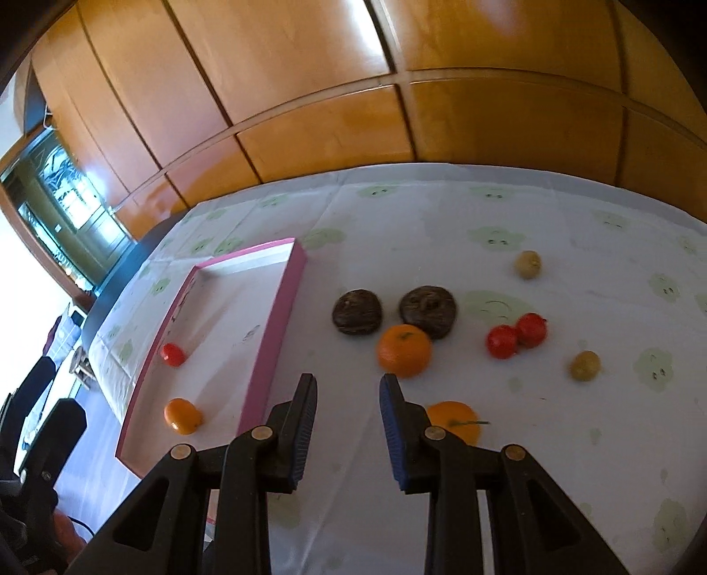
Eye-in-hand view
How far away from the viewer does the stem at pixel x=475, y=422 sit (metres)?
0.141 m.
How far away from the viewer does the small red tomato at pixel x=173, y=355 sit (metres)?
0.273 m.
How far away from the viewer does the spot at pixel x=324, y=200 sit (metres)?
0.408 m.
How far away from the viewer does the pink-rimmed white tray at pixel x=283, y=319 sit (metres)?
0.262 m.
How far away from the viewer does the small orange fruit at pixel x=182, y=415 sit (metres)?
0.203 m.
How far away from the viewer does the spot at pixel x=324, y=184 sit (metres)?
0.446 m.
